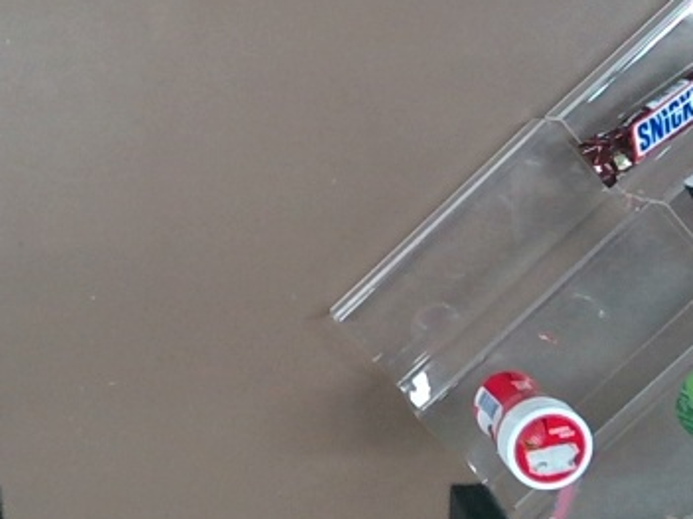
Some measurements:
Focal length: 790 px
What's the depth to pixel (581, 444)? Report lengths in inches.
~17.9 in
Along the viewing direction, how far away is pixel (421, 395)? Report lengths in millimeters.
~629 mm
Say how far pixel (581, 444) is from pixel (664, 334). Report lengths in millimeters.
~222 mm
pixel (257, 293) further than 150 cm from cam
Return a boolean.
false
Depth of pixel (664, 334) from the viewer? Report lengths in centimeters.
~63.9 cm
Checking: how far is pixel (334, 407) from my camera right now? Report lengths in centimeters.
~63.2 cm
